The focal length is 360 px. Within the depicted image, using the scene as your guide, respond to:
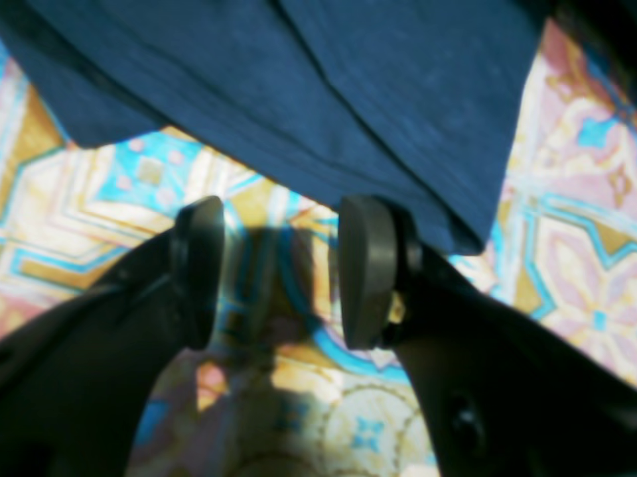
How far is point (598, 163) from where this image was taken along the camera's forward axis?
0.564ft

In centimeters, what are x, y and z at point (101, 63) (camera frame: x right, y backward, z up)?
(-7.3, -11.6, 5.9)

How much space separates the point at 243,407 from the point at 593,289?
6.03 inches

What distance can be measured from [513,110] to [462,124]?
2.8 cm

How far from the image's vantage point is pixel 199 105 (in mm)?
123

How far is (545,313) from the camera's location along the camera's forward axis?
0.15 metres

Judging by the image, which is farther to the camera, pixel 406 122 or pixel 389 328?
pixel 406 122

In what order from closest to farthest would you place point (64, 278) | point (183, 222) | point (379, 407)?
point (183, 222)
point (64, 278)
point (379, 407)

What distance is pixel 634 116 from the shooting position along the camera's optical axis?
7.11 inches

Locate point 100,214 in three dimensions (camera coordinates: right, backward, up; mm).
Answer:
(-70, -111, 8)

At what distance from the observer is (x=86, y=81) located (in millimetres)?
115

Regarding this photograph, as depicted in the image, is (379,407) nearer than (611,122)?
Yes

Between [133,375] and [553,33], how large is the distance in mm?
218

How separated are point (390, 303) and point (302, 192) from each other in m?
0.06

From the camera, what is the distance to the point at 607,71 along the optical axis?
18.0 centimetres

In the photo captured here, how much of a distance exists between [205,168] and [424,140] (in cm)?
8.6

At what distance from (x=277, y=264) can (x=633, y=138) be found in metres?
0.18

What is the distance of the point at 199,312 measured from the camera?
0.301 ft

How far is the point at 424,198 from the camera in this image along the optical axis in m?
0.14

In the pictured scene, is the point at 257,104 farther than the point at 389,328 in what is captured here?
Yes

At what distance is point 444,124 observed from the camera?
15.2 cm

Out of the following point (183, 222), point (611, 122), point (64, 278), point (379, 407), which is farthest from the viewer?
point (611, 122)

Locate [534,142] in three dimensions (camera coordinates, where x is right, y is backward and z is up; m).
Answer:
(0.094, -0.165, 0.042)
